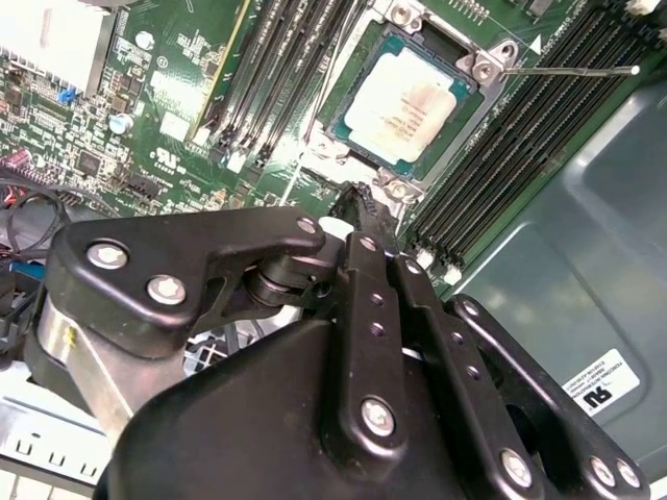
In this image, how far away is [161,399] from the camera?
6.0cm

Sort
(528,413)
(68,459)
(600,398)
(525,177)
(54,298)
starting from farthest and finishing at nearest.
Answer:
(68,459) > (525,177) > (600,398) > (528,413) > (54,298)

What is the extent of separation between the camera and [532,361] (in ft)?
0.367

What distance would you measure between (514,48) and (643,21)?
4.9 centimetres

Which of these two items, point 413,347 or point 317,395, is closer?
point 317,395

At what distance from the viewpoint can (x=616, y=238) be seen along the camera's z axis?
0.170 metres

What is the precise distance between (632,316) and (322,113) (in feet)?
0.519

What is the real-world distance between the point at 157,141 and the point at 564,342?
220 mm

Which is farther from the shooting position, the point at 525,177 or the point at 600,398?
the point at 525,177

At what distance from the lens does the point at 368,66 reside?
0.193 meters

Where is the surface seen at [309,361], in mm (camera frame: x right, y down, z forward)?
(-4, 22, 80)

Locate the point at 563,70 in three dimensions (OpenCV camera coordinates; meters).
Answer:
(0.107, -0.082, 0.189)

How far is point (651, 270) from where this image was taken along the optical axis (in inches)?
5.89

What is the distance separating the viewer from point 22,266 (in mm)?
232

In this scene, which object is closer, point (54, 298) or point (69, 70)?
point (54, 298)

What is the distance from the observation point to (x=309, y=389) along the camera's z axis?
0.074 metres

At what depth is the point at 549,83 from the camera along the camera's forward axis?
0.195m

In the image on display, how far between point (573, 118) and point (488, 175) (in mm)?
47

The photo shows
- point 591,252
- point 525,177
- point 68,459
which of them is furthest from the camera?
point 68,459

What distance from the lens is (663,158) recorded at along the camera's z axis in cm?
17.1

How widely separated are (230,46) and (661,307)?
0.187 meters

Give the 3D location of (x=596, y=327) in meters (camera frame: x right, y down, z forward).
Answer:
(0.102, 0.031, 0.158)
